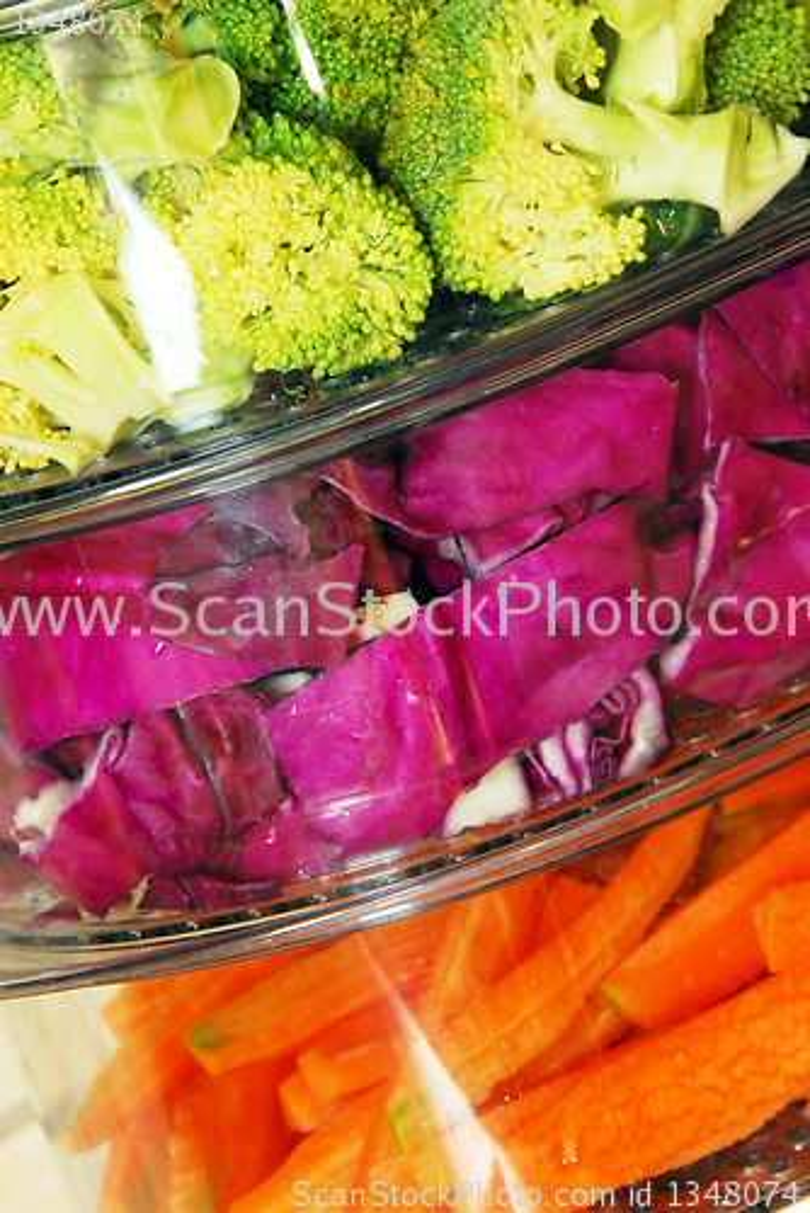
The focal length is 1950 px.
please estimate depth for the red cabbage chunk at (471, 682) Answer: 344 mm, roughly.
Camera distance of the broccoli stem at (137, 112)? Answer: About 307 mm.
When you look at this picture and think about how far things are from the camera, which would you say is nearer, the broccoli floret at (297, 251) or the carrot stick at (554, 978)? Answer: The broccoli floret is closer.
